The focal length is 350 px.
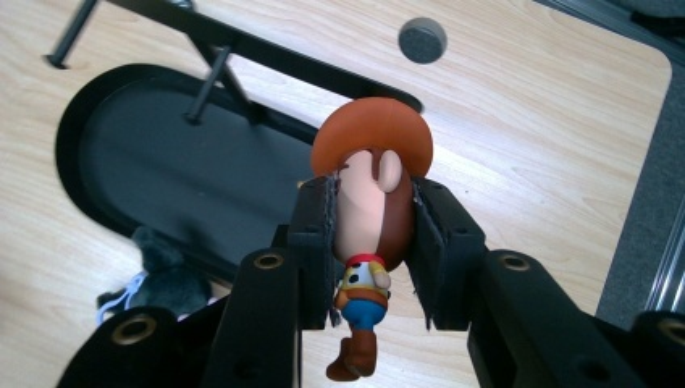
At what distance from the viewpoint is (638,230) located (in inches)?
40.52

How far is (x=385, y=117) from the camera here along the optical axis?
4.48 inches

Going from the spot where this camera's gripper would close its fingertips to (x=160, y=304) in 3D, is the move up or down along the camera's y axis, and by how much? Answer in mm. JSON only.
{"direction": "down", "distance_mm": 80}

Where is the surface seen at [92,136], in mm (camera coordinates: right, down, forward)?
(-240, -55, 336)

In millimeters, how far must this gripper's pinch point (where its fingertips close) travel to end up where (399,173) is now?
22

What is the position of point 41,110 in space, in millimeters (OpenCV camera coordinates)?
(-293, -81, 340)

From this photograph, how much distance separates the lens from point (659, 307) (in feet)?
3.349

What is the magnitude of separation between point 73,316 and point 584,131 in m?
0.524

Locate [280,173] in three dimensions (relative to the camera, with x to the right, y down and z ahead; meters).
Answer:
(-0.059, -0.019, 0.336)

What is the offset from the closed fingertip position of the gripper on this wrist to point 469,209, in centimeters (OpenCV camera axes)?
(11.5, 0.9, 22.9)

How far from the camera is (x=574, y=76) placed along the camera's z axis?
1.168ft

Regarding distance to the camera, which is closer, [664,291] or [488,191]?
[488,191]

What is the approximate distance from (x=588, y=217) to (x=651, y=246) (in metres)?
0.964

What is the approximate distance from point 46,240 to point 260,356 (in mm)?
387

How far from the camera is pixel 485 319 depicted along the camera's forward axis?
0.235 feet

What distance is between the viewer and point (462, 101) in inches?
13.79

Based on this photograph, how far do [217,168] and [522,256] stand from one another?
12.09 inches

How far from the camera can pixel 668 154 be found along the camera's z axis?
1.055 metres

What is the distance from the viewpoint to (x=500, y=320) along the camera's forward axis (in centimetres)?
6.2

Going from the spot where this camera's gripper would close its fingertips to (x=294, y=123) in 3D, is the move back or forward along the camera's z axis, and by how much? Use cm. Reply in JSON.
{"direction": "forward", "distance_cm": 22.6}

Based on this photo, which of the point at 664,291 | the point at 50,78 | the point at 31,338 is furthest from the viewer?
the point at 664,291

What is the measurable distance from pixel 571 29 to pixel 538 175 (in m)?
0.158

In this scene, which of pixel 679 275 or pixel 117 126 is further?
pixel 679 275

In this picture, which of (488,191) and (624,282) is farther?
(624,282)

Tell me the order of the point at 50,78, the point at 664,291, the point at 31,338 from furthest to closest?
the point at 664,291 → the point at 50,78 → the point at 31,338

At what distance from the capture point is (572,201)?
34.5 cm

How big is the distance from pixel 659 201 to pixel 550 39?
101.5 centimetres
